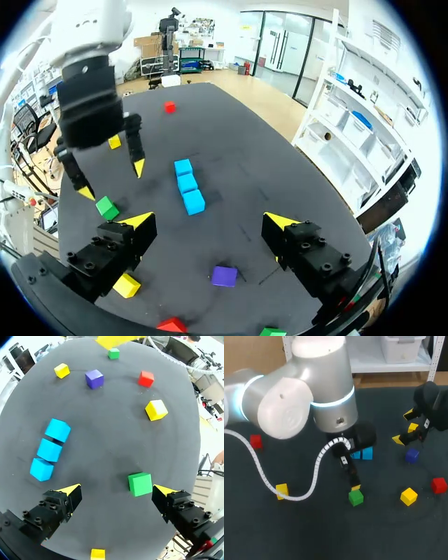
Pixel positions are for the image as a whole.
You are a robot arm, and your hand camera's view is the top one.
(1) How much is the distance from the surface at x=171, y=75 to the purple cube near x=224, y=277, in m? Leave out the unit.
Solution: 2.78
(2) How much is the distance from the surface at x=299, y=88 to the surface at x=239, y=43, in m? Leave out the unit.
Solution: 2.38
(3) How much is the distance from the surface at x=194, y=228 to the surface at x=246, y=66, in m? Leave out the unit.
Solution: 4.44
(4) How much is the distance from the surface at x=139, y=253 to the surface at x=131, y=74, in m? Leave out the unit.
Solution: 4.39
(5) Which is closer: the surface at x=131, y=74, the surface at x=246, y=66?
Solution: surface at x=131, y=74
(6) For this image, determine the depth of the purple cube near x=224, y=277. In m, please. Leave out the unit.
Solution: 0.16
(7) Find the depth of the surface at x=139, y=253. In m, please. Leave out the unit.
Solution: 0.07
